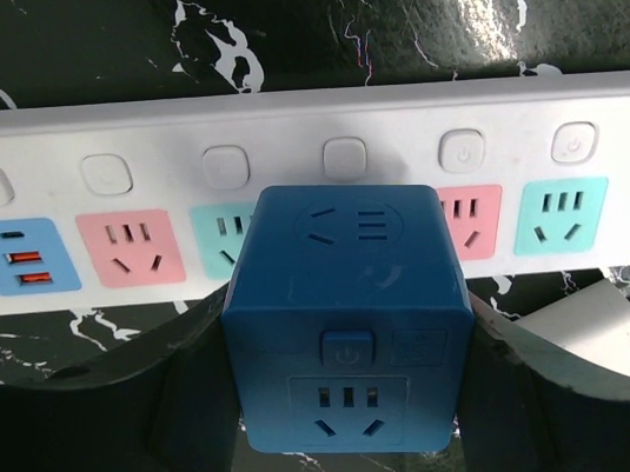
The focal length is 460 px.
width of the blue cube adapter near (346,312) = 6 cm
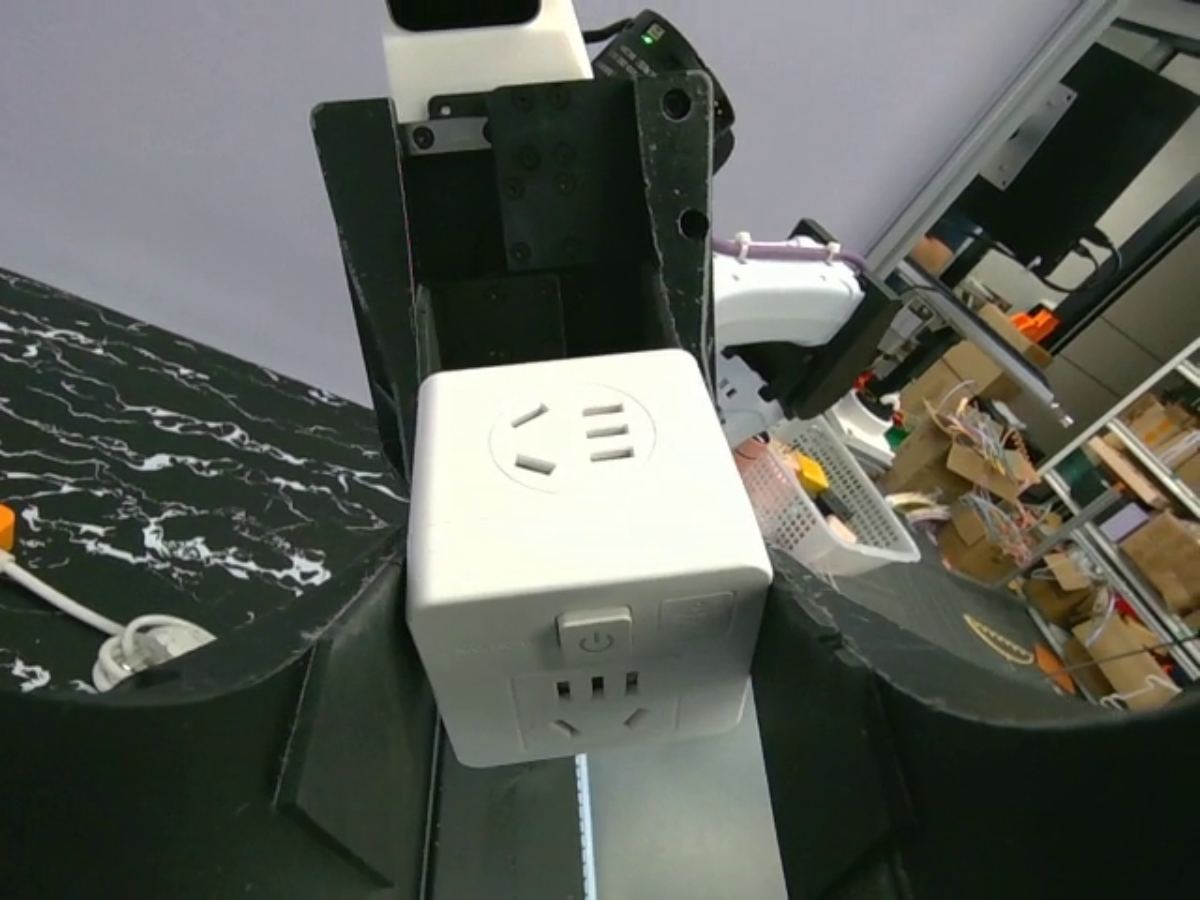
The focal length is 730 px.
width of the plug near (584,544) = 6 cm
